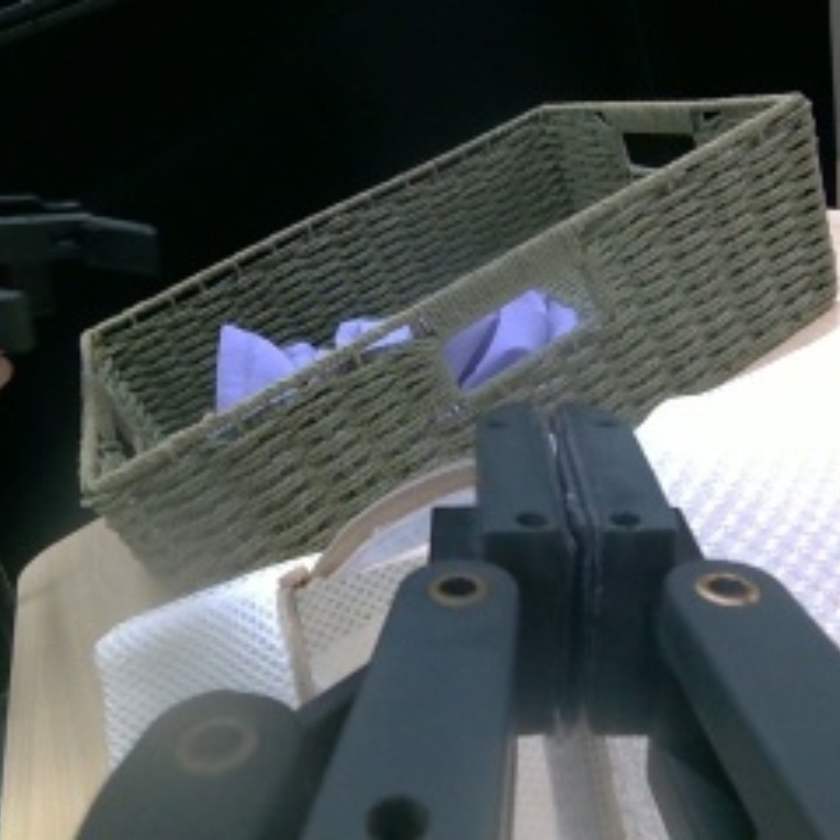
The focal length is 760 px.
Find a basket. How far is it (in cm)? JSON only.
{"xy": [677, 246], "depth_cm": 37.0}
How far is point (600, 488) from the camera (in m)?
0.087
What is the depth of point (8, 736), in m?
0.378
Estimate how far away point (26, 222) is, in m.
0.363
